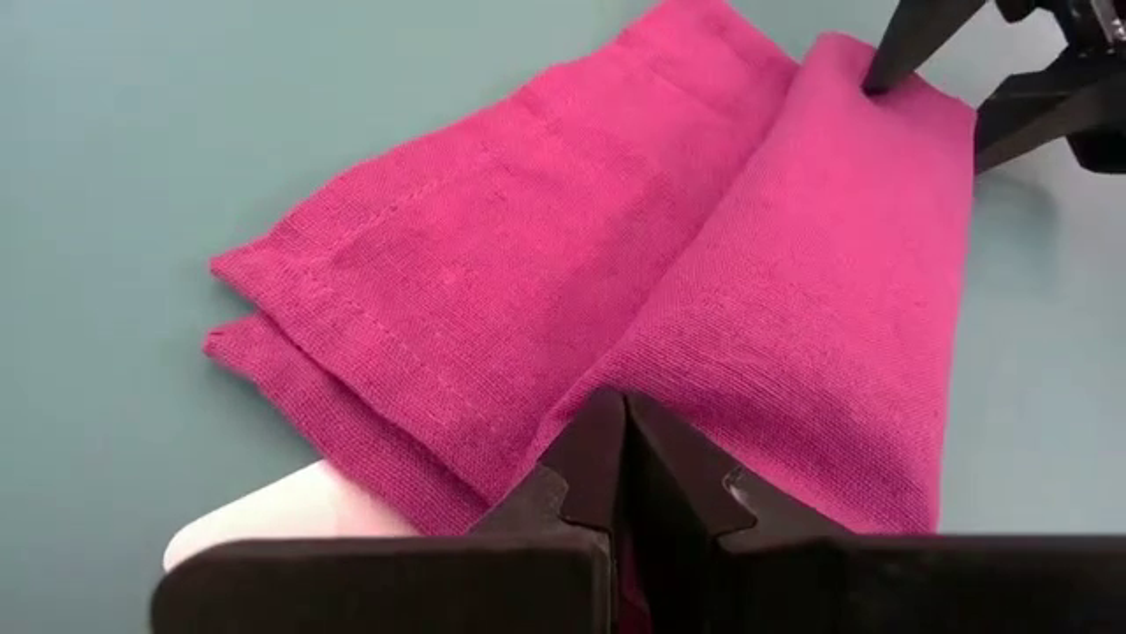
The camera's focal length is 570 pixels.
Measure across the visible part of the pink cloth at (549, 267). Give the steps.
Real size ~ 18.7 cm
Endpoints: (211, 270), (960, 264)
Size in pixels = sqrt((960 - 211)**2 + (270 - 264)**2) = 749 px
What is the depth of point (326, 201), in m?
0.139
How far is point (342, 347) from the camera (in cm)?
12.3
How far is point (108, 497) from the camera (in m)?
0.111
